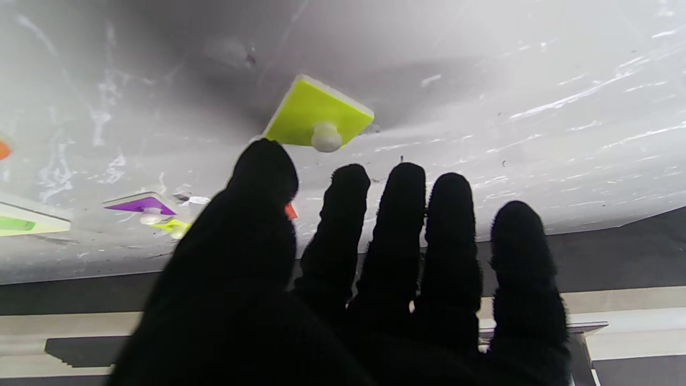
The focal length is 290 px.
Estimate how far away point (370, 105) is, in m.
0.12
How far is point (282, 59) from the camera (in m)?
0.10
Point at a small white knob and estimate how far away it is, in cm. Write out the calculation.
Pixel: (327, 141)
Opposite edges: (324, 121), (328, 152)
Apparent size = sqrt((328 - 324)^2 + (152 - 121)^2) = 31 px
True size ≈ 1.3 cm
Depth = focal length * true size / apparent size = 290 * 1.3 / 31 = 12.2 cm
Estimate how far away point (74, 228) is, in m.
0.24
